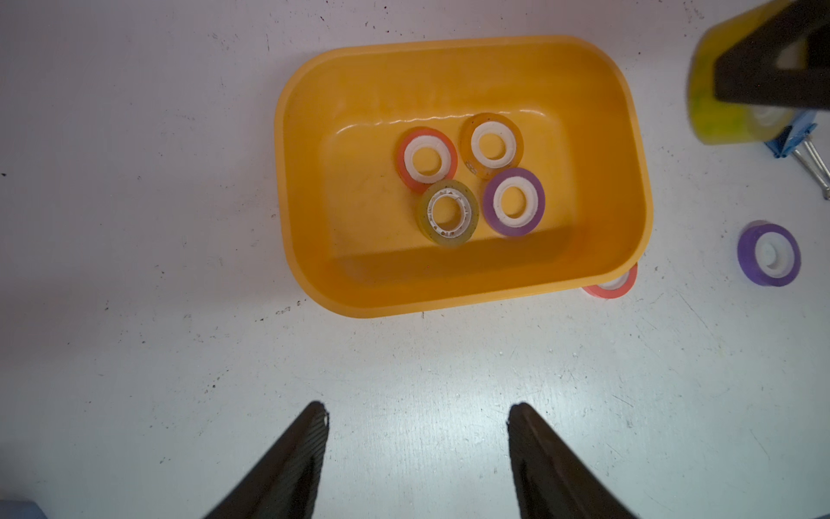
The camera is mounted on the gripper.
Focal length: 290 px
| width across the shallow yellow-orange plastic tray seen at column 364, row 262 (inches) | 6.5 |
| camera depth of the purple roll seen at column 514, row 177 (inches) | 9.7 |
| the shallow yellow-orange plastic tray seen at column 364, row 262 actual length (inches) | 9.6 |
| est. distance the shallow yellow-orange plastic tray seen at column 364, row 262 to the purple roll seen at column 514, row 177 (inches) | 5.6 |
